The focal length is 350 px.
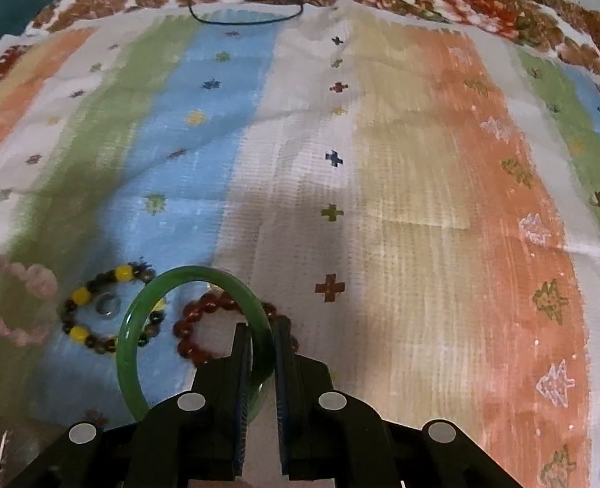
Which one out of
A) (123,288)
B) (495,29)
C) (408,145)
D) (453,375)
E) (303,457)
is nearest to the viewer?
(303,457)

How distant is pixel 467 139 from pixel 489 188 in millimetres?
65

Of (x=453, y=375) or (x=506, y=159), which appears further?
(x=506, y=159)

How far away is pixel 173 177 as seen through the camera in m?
0.277

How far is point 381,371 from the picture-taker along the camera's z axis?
20.2 cm

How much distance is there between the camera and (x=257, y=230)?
0.833 feet

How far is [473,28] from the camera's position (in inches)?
18.42

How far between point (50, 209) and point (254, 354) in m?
0.271

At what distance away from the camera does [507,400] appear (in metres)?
0.193

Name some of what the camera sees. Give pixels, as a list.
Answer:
- pink bead bracelet (32, 281)
- green jade bangle (131, 335)

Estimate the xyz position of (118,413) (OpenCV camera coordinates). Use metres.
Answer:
(-0.115, 0.109, 0.184)

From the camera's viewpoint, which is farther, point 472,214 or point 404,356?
point 472,214

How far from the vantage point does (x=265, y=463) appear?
174 millimetres

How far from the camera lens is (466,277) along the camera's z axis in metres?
0.238

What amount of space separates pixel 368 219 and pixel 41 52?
0.645 metres

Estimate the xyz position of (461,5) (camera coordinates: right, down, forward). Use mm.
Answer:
(315, -444, 494)

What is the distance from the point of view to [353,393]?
0.195 meters

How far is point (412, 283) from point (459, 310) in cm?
4.0
